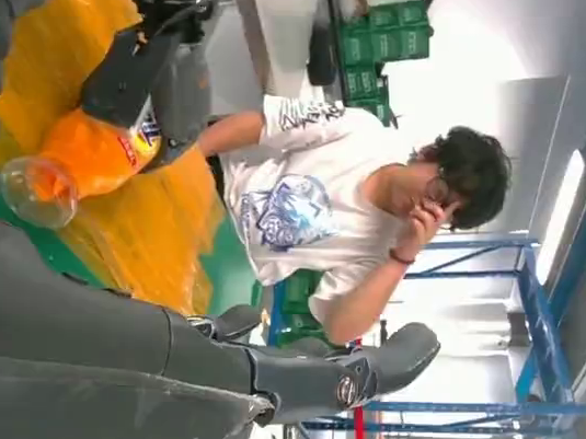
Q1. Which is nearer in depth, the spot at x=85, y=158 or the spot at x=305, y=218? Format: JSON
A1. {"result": "spot at x=85, y=158"}

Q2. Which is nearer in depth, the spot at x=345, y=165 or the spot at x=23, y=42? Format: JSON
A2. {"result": "spot at x=23, y=42"}

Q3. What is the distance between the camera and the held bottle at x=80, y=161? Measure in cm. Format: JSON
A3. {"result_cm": 44.5}

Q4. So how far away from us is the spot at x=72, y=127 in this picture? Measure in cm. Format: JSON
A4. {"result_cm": 44.8}

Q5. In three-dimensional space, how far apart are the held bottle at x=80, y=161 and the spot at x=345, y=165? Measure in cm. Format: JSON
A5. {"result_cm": 62.4}

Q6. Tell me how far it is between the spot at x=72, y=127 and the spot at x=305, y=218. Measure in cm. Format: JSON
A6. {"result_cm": 58.7}

